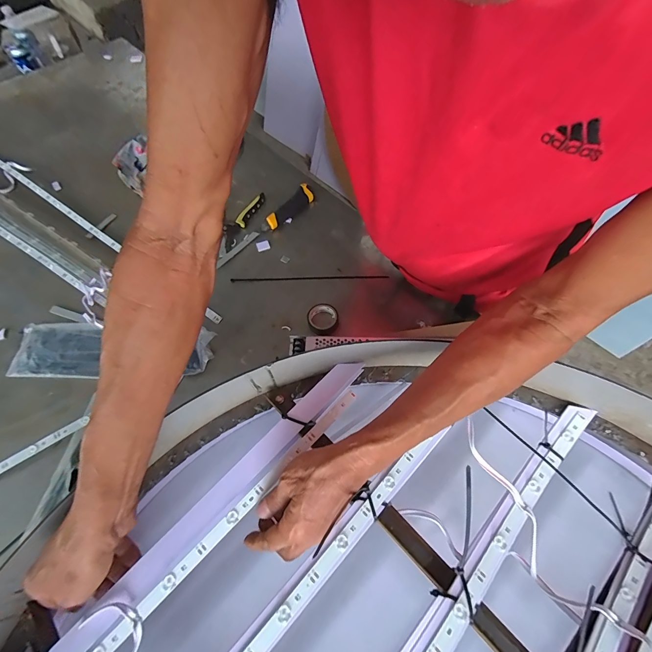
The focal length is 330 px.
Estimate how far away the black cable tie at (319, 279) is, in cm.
63.6
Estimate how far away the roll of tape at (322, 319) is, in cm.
58.1
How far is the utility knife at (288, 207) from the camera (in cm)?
70.9
